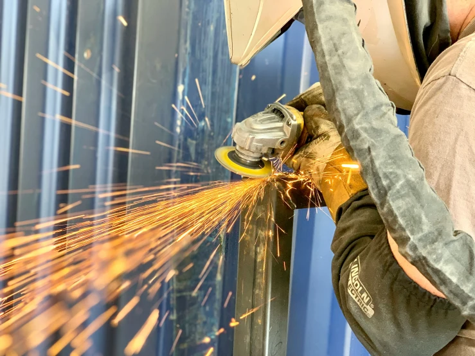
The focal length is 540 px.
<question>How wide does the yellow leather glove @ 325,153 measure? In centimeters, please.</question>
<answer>Approximately 11.4 centimeters.</answer>
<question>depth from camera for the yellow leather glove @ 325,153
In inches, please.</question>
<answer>Maybe 41.0 inches.</answer>
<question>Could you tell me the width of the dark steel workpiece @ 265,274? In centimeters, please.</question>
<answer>10.6 centimeters</answer>
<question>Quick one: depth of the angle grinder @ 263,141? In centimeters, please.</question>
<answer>Close to 108.5 centimeters.</answer>
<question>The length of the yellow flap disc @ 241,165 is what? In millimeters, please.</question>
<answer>It measures roughly 124 millimeters.</answer>
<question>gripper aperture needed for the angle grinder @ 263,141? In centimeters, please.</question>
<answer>I'd put it at 11.3 centimeters.</answer>
